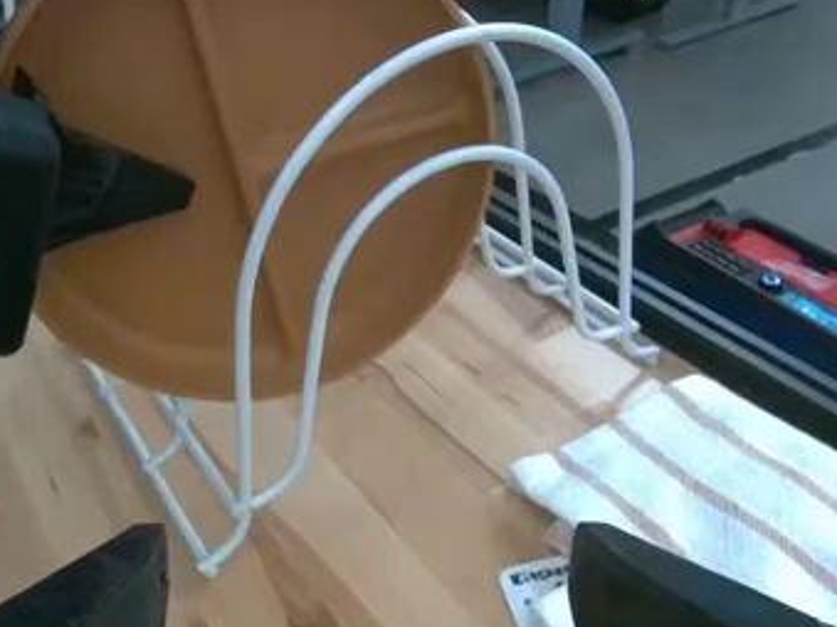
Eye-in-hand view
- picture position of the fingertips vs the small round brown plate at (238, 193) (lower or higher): lower
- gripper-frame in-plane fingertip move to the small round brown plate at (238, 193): 1.6 inches left; 1.2 inches up
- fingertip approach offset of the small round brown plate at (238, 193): 8.4 inches
